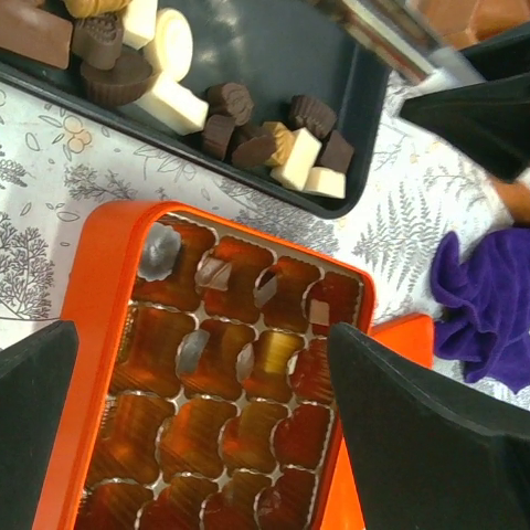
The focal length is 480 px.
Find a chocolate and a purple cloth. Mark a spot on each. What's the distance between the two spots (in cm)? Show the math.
Chocolate: at (97, 30), depth ≈ 21.3 cm
Purple cloth: at (529, 264), depth ≈ 53.2 cm
Difference in the image plane ≈ 42.5 cm
Depth difference = 53.2 - 21.3 = 31.9 cm
Distance = sqrt(difference in the image plane^2 + depth difference^2) = sqrt(42.5^2 + 31.9^2) = 53.1 cm
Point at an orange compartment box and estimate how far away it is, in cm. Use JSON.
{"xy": [201, 435], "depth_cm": 27.0}
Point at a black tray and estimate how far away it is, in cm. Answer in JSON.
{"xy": [269, 44], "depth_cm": 30.4}
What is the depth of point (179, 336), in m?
0.253
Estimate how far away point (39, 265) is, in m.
0.232
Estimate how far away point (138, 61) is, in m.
0.233
